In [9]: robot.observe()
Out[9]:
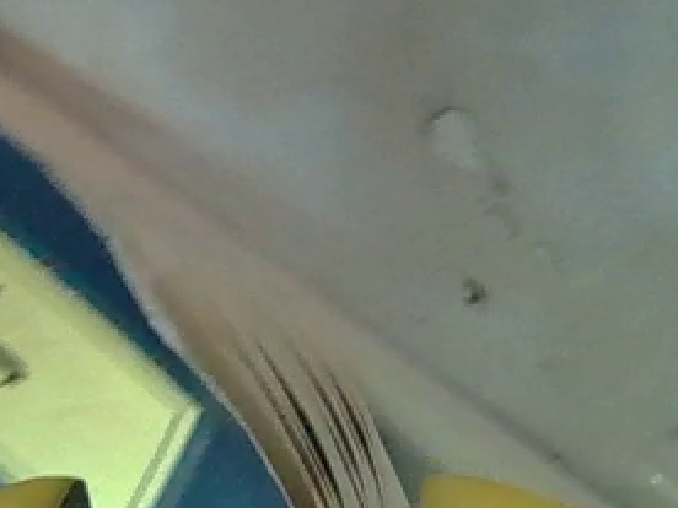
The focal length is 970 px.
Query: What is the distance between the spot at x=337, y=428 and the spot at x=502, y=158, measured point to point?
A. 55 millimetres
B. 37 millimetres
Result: B. 37 millimetres
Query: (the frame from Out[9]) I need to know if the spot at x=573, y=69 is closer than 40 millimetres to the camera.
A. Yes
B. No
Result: B. No
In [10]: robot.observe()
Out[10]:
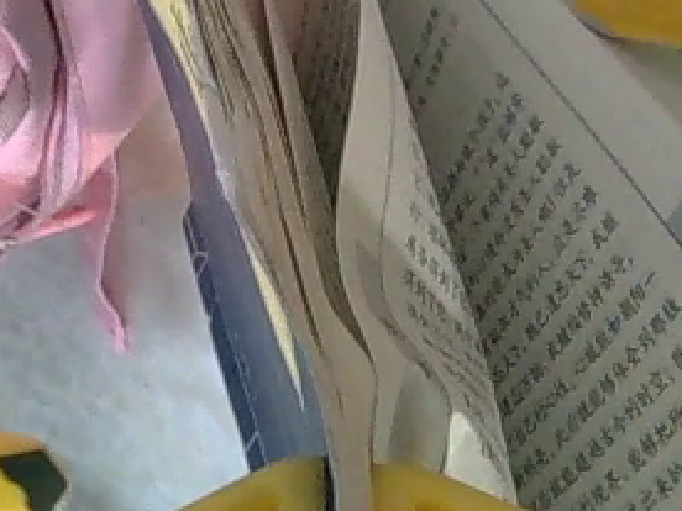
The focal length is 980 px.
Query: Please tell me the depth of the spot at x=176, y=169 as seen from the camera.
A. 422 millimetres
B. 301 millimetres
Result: B. 301 millimetres
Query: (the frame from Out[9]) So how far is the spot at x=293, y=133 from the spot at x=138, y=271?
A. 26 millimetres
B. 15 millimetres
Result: A. 26 millimetres
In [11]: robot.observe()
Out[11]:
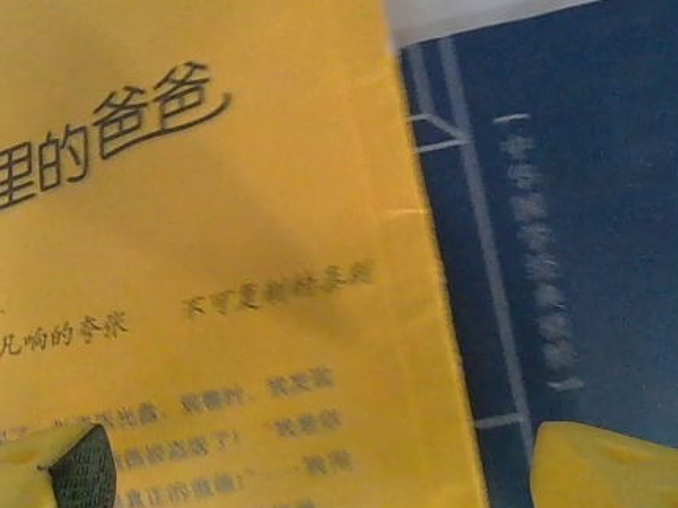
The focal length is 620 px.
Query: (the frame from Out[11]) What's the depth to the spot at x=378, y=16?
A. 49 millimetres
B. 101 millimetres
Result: B. 101 millimetres
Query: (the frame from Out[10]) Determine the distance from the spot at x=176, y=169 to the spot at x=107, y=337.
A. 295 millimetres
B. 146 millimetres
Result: B. 146 millimetres
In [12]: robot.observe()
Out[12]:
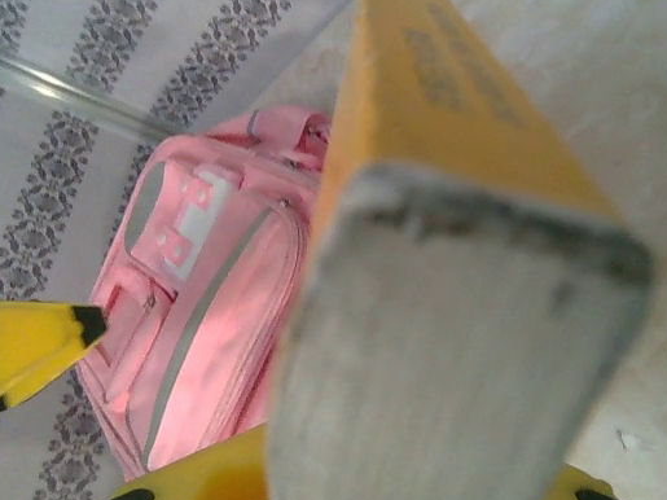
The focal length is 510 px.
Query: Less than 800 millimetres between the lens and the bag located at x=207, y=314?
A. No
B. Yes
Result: B. Yes
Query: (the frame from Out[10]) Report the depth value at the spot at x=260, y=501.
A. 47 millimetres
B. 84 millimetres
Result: B. 84 millimetres
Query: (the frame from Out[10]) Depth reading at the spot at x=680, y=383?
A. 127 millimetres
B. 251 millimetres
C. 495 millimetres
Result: A. 127 millimetres
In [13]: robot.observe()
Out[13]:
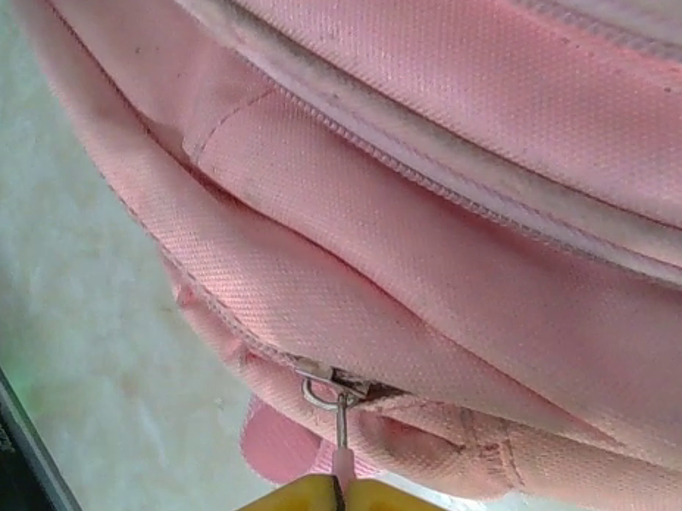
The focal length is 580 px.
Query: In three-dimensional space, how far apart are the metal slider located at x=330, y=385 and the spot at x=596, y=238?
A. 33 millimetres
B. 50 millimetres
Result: B. 50 millimetres
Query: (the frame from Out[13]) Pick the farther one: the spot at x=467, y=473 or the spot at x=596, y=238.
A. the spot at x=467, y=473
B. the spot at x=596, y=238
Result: A. the spot at x=467, y=473
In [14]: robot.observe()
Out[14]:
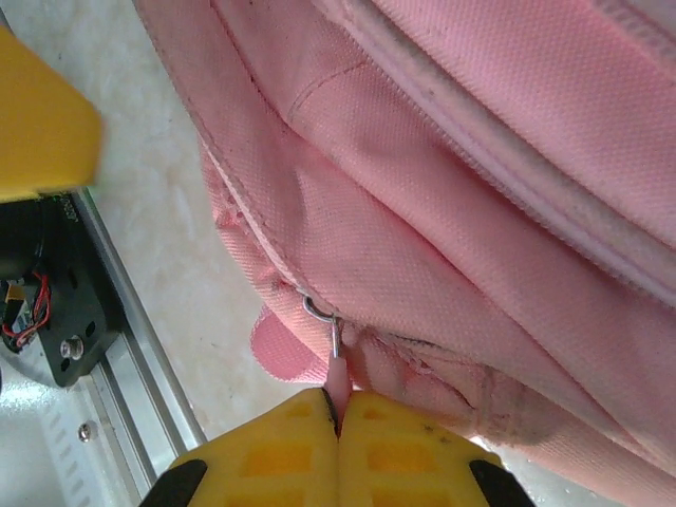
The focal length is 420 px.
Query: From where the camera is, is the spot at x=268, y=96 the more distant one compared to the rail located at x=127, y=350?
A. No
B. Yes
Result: A. No
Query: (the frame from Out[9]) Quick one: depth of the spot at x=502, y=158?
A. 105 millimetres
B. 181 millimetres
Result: A. 105 millimetres
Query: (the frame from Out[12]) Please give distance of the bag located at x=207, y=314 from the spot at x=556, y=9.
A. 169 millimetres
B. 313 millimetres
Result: B. 313 millimetres
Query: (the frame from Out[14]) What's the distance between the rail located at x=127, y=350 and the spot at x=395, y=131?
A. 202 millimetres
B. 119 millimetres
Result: A. 202 millimetres
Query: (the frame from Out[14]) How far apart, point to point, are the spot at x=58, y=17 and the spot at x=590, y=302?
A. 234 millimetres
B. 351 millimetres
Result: B. 351 millimetres
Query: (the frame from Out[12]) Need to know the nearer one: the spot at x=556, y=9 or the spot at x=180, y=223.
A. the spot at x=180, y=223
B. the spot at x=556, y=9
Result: B. the spot at x=556, y=9
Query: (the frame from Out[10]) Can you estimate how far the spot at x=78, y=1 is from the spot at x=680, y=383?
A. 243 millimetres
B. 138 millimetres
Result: B. 138 millimetres
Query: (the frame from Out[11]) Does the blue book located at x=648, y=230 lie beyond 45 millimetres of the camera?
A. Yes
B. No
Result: A. Yes
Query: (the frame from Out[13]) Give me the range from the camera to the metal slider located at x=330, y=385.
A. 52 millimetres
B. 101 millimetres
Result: B. 101 millimetres
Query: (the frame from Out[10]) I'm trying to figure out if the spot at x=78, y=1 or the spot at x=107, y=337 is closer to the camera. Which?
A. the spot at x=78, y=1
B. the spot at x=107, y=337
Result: A. the spot at x=78, y=1
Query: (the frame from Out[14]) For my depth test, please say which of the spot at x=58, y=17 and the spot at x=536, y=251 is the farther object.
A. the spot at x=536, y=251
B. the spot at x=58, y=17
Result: B. the spot at x=58, y=17
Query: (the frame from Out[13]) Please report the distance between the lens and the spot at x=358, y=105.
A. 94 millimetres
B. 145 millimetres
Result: A. 94 millimetres
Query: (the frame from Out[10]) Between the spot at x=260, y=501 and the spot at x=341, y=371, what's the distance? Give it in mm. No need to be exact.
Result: 26 millimetres
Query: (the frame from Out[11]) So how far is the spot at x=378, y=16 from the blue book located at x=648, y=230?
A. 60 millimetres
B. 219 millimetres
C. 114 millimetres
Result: A. 60 millimetres
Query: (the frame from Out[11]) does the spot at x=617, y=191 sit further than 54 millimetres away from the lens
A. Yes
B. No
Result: A. Yes
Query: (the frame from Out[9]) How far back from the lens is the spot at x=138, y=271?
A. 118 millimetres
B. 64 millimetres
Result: A. 118 millimetres
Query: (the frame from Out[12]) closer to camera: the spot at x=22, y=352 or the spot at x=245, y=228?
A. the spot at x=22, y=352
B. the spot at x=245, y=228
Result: A. the spot at x=22, y=352
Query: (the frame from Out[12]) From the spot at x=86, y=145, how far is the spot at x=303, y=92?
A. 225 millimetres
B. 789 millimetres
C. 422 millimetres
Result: C. 422 millimetres
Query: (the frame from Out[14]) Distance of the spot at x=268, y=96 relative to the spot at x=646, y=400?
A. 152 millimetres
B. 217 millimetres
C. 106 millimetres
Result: C. 106 millimetres
